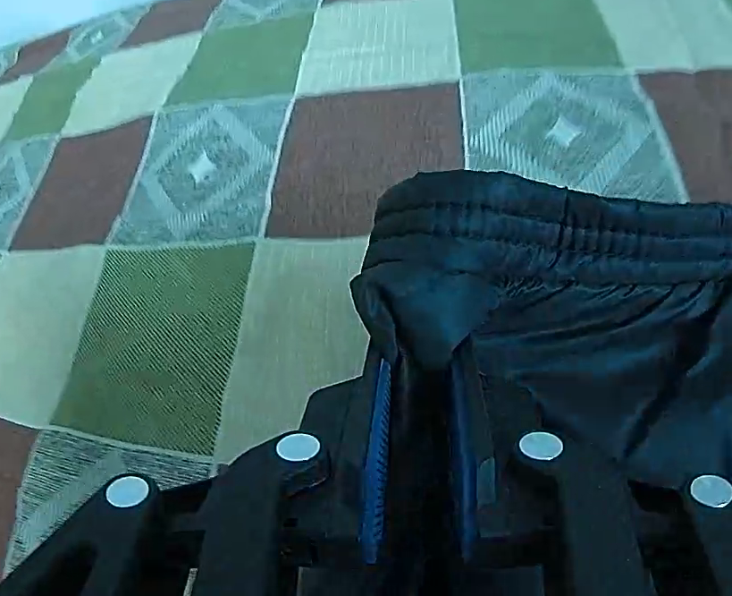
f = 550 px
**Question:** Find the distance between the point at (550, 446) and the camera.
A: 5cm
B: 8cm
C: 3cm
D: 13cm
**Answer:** B: 8cm

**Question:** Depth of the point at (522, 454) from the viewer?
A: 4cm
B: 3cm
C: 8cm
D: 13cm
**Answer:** C: 8cm

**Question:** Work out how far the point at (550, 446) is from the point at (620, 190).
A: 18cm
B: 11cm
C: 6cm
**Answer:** A: 18cm

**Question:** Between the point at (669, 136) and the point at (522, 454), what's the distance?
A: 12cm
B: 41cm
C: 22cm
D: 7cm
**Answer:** C: 22cm

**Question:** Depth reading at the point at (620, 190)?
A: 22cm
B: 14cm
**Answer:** A: 22cm

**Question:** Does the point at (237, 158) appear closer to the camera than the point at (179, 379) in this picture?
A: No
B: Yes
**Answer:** A: No

